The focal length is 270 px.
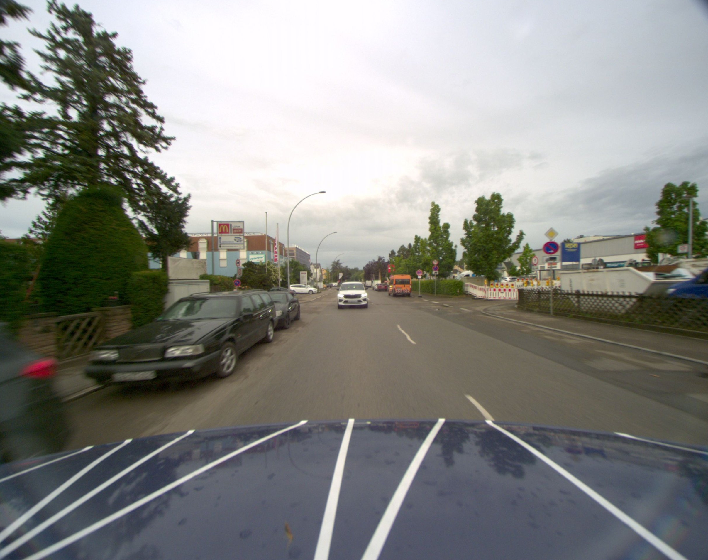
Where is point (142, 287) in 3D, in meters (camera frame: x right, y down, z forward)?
(-5.69, 0.21, 7.15)

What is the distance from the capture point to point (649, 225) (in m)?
25.8

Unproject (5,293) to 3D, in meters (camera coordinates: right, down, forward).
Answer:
(-5.77, 0.23, 4.37)

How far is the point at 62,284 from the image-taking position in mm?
6305

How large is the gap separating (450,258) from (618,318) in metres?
22.9

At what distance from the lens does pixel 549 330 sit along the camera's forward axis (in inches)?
360

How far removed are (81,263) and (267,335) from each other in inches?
186

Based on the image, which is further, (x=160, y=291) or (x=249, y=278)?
(x=249, y=278)

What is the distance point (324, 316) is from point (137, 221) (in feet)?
28.8

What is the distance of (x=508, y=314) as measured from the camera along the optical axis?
1336cm

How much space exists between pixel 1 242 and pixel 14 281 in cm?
3154

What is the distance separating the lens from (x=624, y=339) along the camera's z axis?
24.5ft

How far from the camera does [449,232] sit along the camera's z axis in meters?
30.6

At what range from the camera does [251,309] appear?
620 cm

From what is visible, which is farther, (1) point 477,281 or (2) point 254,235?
(2) point 254,235

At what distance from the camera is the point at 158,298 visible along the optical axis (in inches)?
302

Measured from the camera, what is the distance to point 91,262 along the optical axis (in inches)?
256

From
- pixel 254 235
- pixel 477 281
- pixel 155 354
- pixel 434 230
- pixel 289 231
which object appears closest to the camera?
pixel 155 354

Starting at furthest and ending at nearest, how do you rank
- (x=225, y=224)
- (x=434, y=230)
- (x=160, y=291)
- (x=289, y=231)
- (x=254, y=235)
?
(x=254, y=235)
(x=434, y=230)
(x=289, y=231)
(x=225, y=224)
(x=160, y=291)

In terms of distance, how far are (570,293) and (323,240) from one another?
36300mm

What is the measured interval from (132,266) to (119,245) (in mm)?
587

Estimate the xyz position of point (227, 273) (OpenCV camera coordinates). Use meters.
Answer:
(-23.74, -1.08, 49.70)

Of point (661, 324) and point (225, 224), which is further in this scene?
point (225, 224)
